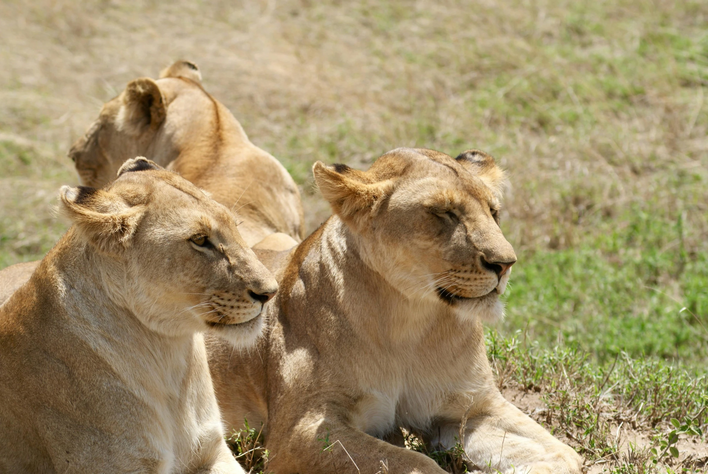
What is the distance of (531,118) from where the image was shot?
1847cm

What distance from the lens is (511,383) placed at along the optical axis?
9164 millimetres

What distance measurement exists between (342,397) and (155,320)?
49.8 inches

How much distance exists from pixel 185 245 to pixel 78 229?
413mm

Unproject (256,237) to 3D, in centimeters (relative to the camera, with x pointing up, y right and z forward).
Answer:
(0, -67, 1144)

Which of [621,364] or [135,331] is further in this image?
[621,364]

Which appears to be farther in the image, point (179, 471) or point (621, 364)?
point (621, 364)

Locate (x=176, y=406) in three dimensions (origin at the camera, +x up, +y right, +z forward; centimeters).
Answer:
(-69, -72, 675)

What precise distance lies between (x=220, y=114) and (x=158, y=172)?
19.4 ft

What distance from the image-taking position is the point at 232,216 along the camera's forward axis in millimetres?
6660

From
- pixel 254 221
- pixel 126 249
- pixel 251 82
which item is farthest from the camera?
pixel 251 82

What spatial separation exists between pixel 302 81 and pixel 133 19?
4.89m

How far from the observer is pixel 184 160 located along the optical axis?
39.8ft

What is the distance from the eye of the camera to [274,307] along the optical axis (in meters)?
8.23

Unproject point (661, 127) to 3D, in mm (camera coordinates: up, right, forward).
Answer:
(1155, 3239, 17469)

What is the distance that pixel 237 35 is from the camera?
2408cm

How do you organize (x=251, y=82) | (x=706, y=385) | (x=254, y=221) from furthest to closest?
(x=251, y=82)
(x=254, y=221)
(x=706, y=385)

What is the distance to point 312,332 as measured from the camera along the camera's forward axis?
7.64 metres

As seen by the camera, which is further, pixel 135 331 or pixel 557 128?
pixel 557 128

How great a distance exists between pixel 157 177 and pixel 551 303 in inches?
286

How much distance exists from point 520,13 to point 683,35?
8.95 ft

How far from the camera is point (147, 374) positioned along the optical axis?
21.3 feet

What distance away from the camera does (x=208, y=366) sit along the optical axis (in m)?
7.93
